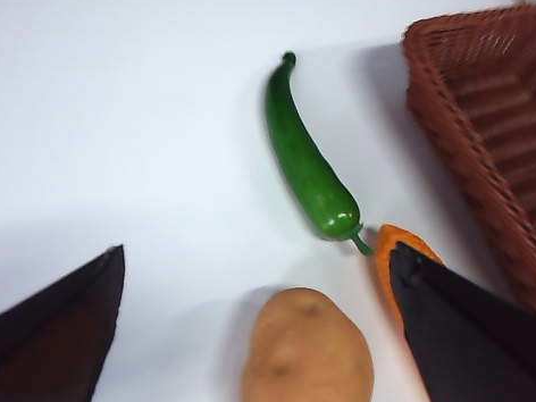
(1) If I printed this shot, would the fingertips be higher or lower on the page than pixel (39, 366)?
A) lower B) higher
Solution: B)
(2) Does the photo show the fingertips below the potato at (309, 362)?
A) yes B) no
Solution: B)
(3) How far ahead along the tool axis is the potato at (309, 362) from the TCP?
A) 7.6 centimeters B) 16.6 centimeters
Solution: A)
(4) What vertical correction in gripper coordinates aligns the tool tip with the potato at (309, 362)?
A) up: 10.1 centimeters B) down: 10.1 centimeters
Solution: B)
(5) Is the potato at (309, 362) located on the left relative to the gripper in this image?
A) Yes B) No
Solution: B)
